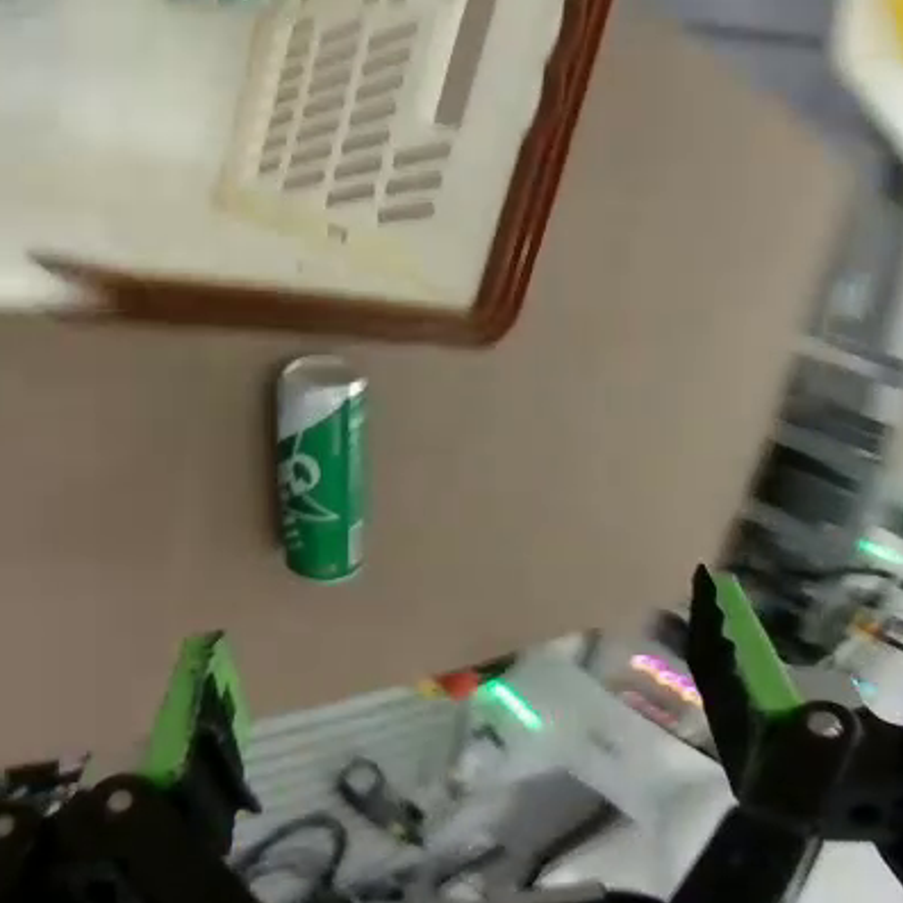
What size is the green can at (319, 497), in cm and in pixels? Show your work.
True size ≈ 13.9 cm
Edge pixels: (319, 355), (319, 581)
Apparent size = 581 - 355 = 226 px
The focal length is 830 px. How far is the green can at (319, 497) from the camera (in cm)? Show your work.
Distance = focal length · true size / apparent size = 830 · 13.9 / 226 = 51.0 cm
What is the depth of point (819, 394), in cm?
278.7
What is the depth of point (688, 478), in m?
0.889
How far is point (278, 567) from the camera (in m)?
0.537
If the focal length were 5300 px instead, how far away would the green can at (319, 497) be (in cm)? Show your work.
Distance = focal length · true size / apparent size = 5300 · 13.9 / 226 = 326.0 cm
